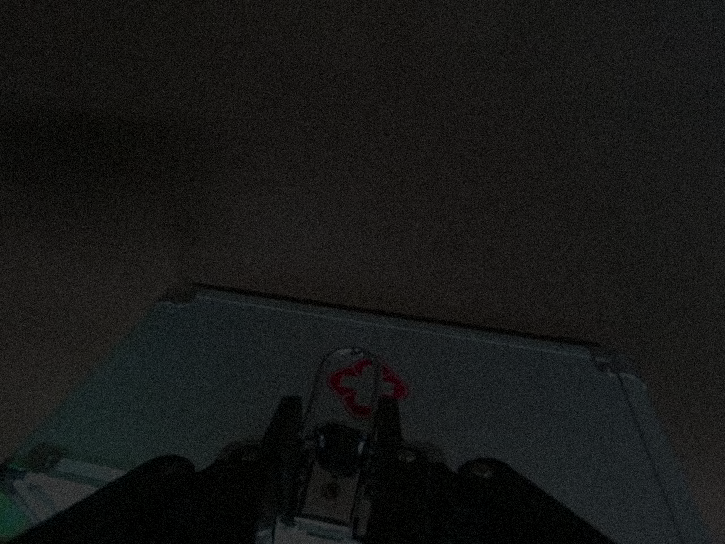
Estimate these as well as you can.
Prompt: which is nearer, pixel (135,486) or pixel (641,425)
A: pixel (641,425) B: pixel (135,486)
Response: B

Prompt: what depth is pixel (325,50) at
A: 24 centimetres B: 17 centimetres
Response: B

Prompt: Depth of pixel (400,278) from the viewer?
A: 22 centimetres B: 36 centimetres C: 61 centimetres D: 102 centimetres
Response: A

